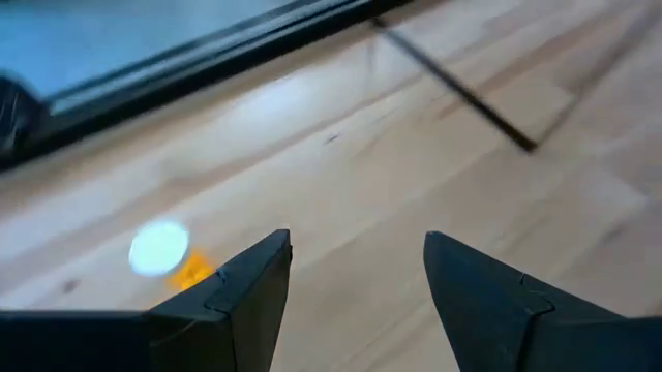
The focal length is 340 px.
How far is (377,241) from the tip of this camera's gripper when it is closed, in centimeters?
11.0

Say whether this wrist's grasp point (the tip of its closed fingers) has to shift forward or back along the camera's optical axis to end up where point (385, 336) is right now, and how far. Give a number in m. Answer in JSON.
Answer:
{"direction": "forward", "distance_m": 0.078}

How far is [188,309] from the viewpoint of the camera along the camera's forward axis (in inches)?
2.29

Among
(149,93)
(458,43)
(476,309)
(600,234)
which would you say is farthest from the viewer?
(458,43)

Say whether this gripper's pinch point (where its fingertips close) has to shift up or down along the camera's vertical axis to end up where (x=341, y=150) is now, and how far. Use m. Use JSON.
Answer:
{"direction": "up", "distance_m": 0.048}

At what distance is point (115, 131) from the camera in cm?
26.1

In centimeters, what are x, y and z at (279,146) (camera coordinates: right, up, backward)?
(-4.1, 3.2, -25.5)

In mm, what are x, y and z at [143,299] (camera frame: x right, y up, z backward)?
(-113, -65, -197)

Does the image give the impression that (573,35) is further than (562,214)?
Yes

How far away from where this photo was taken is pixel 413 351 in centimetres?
18.4

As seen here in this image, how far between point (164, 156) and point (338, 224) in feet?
0.46

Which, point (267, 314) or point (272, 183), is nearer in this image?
point (267, 314)

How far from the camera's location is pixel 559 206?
0.23 meters

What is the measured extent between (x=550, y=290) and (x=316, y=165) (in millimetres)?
192

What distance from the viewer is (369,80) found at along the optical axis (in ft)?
0.96

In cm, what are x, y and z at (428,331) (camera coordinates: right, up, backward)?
(5.4, -8.1, -19.0)

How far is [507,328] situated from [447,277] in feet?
0.08

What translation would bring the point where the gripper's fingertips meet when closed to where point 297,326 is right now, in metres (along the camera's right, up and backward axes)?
(-0.031, -0.059, -0.081)

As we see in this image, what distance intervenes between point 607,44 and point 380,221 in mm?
299

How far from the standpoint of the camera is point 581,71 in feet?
0.98

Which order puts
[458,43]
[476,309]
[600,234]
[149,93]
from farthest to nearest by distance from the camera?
[458,43] > [149,93] > [600,234] > [476,309]

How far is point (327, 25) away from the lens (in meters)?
0.32

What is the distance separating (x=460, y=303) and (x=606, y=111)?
290mm

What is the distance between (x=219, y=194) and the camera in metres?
0.23

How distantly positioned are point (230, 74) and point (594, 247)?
30.5 cm

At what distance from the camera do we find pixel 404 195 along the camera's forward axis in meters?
0.23

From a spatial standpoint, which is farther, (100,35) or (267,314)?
(100,35)
